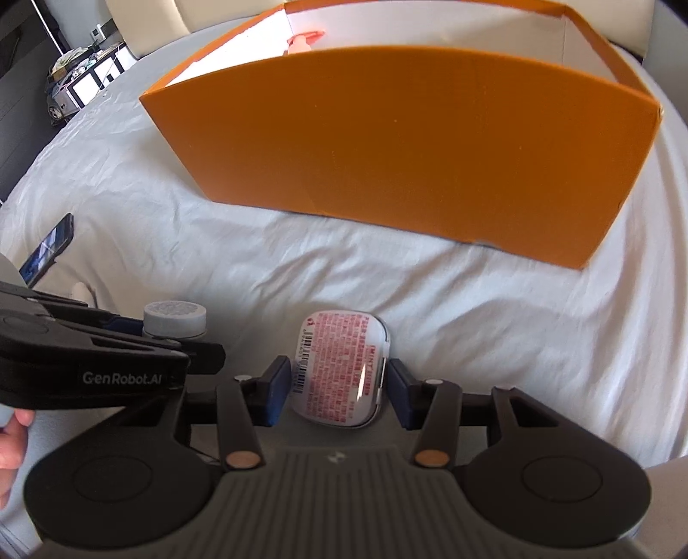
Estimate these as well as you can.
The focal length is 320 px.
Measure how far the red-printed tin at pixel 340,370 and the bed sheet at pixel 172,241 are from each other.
7.9 inches

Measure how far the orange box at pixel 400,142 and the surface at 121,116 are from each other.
27.3 inches

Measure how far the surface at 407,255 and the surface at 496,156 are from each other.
3.3 inches

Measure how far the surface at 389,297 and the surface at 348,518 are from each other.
5.7 inches

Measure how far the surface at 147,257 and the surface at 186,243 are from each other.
1.8 inches

